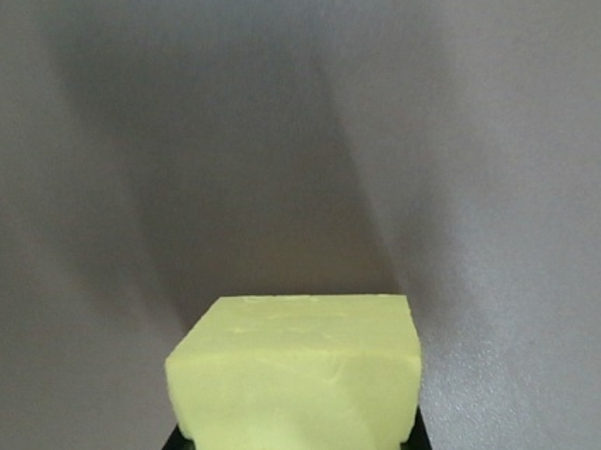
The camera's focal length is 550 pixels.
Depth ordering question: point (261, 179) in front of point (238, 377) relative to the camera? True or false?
false

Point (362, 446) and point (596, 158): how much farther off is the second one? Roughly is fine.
It's 5cm deeper.

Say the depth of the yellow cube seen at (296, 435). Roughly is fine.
It's 13cm away.

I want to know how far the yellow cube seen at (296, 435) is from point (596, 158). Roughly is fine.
The distance is about 13cm.

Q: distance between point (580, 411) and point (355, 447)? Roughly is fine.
That's roughly 10cm.

